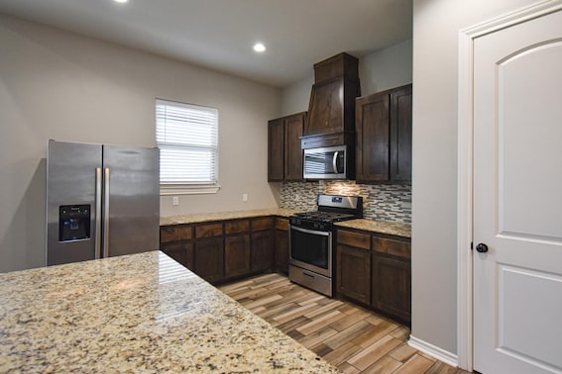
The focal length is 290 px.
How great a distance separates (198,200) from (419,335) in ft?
9.83

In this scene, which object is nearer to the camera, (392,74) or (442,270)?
(442,270)

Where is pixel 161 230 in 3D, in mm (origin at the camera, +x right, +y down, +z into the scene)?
(-1316, 471, 3265)

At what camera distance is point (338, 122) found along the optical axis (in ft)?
11.5

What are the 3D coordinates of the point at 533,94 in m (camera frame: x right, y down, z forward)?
(1.52, -0.56, 1.72)

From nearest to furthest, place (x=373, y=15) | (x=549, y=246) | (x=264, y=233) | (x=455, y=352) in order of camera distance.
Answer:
(x=549, y=246) < (x=455, y=352) < (x=373, y=15) < (x=264, y=233)

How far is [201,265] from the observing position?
3546 mm

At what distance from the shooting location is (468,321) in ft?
6.63

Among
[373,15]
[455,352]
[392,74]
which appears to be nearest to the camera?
[455,352]

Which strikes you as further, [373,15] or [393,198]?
[393,198]

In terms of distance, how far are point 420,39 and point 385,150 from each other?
1.12 meters

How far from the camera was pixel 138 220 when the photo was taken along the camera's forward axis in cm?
297

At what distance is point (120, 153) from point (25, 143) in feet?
3.08

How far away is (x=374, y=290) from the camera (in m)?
2.91

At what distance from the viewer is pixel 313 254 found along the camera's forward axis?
3502 millimetres

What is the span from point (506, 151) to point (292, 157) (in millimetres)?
2778

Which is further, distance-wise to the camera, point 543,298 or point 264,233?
point 264,233

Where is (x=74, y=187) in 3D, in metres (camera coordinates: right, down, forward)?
(-1.84, 0.00, 2.65)

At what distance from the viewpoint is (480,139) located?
1.93m

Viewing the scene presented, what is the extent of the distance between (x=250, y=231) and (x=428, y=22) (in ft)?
9.77

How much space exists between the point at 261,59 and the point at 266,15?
40.7 inches

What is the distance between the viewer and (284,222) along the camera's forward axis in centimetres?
402

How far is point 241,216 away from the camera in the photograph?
12.8ft
